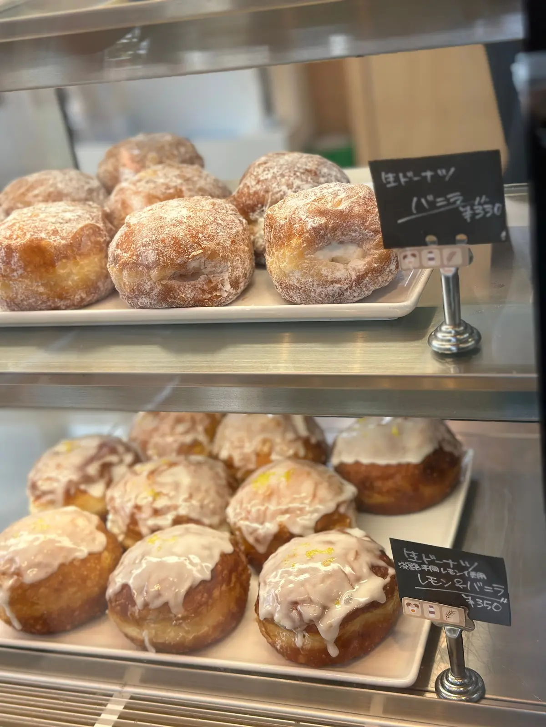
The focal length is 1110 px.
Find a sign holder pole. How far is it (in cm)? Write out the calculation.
Pixel: (453, 320)
Endpoints: (448, 267), (456, 352)
Apparent size = √((456 − 448)² + (352 − 267)²) = 85 px
Physical size ≈ 5.5 cm
Distance = focal length × physical size / apparent size = 1110 × 5.5 / 85 = 71.8 cm
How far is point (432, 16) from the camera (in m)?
0.719
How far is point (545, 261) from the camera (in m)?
0.582
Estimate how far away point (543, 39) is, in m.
0.564
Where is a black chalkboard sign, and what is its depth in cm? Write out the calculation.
Pixel: (441, 199)
Endpoints: (377, 199), (504, 199)
Apparent size = 504 − 377 = 127 px
Physical size ≈ 7.6 cm
Distance = focal length × physical size / apparent size = 1110 × 7.6 / 127 = 66.4 cm
